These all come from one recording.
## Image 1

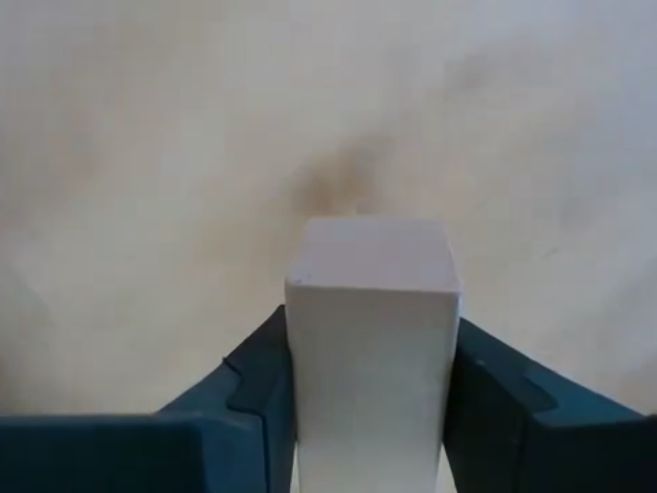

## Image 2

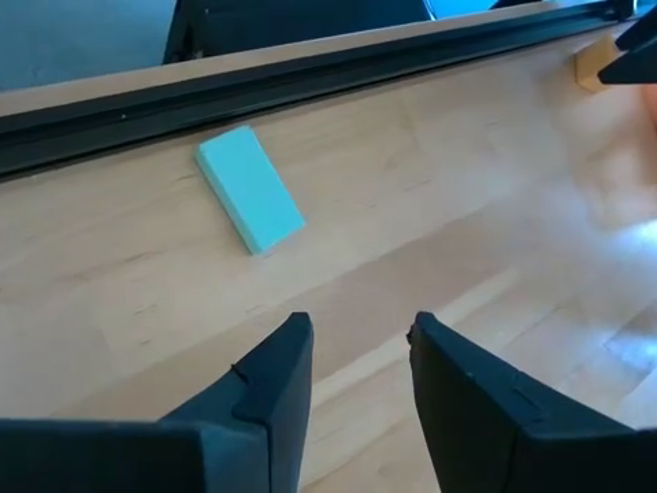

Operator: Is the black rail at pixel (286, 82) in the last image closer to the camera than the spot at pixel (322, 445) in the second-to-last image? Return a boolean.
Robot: False
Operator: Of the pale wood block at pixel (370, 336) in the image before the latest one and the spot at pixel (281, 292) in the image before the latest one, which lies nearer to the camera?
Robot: pale wood block at pixel (370, 336) in the image before the latest one
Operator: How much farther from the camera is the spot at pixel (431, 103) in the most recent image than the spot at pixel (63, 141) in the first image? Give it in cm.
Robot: 12.2
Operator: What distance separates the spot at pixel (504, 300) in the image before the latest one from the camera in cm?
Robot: 24.2
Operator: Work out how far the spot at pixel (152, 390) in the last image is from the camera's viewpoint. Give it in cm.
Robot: 19.8
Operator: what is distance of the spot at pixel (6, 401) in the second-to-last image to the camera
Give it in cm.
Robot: 21.0
